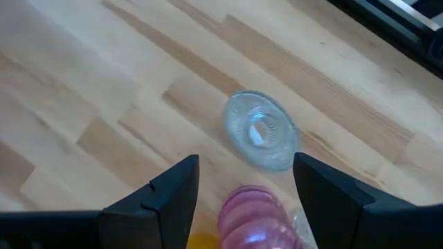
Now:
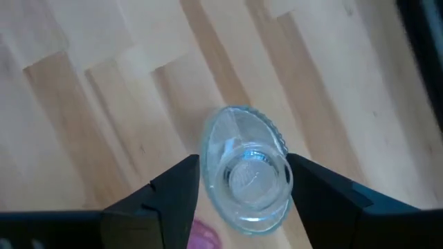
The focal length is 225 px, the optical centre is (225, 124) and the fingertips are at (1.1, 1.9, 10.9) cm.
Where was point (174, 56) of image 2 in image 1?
[170, 80]
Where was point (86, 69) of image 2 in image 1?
[117, 120]
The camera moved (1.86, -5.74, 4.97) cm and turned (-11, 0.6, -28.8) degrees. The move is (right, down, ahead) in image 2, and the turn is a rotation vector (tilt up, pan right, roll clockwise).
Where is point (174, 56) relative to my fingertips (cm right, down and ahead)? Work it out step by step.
Same point in image 1: (170, 80)
Lens distortion: small
With the camera's turn undone = (170, 80) rotated by (11, -0.6, 28.8) degrees = (205, 11)
Shift in y = 11 - 56 = -45 px
Pixels from centre = 11 - 124 = -113 px
Depth = (focal length * move down - pixels from centre * move ahead) / shift = (225 * (-5.74) - (-113) * 4.97) / (-45) = (-1291.5 - (-561.61)) / (-45) = -729.89 / (-45) = 16.2 cm
Right of the camera = (x - centre x) * depth / focal length = (174 - 225) * 16.2 / 225 = -3.7 cm
Down from the camera = (y - centre y) * depth / focal length = (56 - 124) * 16.2 / 225 = -4.9 cm
Offset = (right, down, depth) - fingertips = (-3.7, -4.9, 16.2) - (1.1, 1.9, 10.9) = (-4.8, -6.8, 5.3) cm
If I closed now, would that point be between the fingertips? no
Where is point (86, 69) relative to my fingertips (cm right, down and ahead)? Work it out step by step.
Same point in image 1: (117, 120)
Lens distortion: small
With the camera's turn undone = (117, 120) rotated by (11, -0.6, 28.8) degrees = (136, 22)
Shift in x = 136 - 86 = 50 px
Pixels from centre = 136 - 225 = -89 px
Depth = (focal length * move right - pixels from centre * move ahead) / shift = (225 * 1.86 - (-89) * 4.97) / 50 = (418.5 - (-442.33)) / 50 = 860.83 / 50 = 17.2 cm
Right of the camera ≈ -10.8 cm
Down from the camera ≈ -4.3 cm
Offset = (right, down, depth) - fingertips = (-10.8, -4.3, 17.2) - (1.1, 1.9, 10.9) = (-11.9, -6.2, 6.3) cm
If I closed now, would that point be between the fingertips? no
